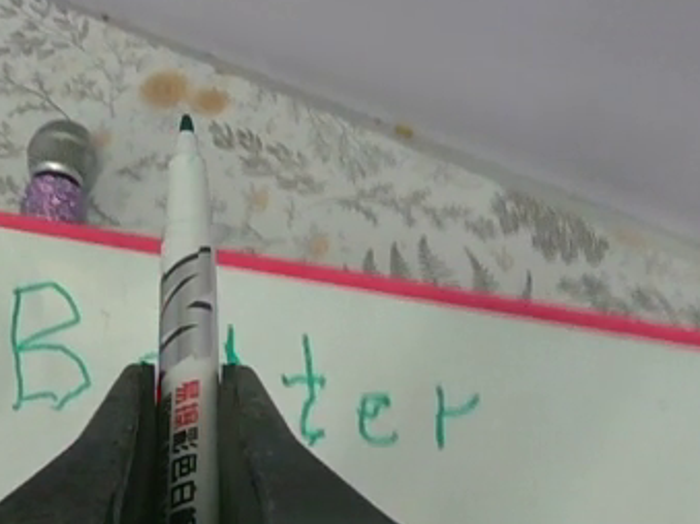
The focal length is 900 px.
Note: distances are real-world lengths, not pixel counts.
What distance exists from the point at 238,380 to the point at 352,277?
0.678ft

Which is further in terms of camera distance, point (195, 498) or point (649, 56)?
point (649, 56)

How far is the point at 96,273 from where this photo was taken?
35.5 centimetres

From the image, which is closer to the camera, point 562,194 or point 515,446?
point 515,446

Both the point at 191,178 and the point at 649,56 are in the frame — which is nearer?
the point at 191,178

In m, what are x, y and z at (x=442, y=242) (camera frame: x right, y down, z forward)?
(0.060, -0.013, 0.625)

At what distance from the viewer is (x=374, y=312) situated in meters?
0.342

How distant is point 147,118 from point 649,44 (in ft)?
1.169

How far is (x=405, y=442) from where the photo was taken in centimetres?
35.2

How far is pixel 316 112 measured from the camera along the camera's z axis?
690 mm

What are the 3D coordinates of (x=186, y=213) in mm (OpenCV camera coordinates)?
(-31, -9, 166)

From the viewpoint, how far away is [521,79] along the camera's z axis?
599 mm

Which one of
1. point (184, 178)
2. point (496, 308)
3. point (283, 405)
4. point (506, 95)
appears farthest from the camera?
point (506, 95)

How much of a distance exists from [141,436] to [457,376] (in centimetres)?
24.4

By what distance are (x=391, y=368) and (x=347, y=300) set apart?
3.1 centimetres

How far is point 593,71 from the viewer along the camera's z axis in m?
0.568

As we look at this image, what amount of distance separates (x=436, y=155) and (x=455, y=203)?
4.4 cm

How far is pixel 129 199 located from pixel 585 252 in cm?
31.7

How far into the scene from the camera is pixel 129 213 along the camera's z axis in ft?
2.084

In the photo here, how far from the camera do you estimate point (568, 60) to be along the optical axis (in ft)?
1.863

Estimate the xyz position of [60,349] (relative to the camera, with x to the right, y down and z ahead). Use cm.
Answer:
(-12.3, 3.7, 36.7)

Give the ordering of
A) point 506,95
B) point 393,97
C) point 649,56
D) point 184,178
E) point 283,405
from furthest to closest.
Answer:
point 393,97 > point 506,95 > point 649,56 > point 283,405 > point 184,178

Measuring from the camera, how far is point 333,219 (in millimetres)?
634
